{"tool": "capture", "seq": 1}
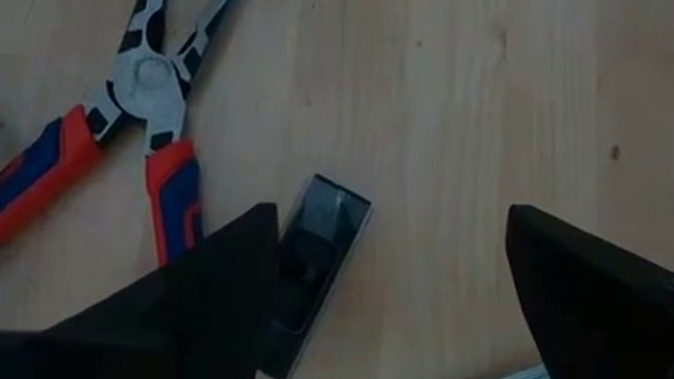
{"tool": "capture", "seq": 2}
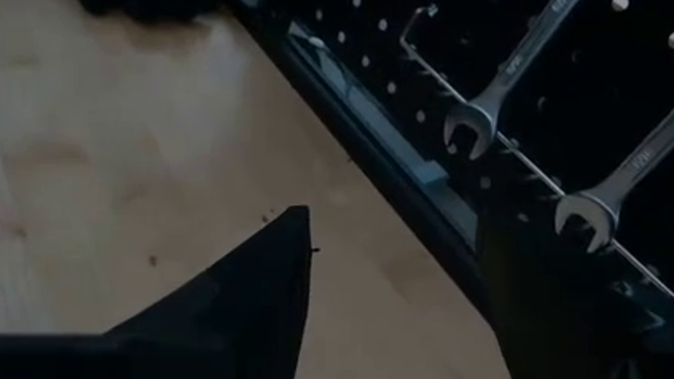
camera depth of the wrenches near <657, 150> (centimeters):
22
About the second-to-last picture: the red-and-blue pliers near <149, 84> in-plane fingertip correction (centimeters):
7 to the left, 1 up
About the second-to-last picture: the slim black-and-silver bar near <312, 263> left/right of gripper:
left
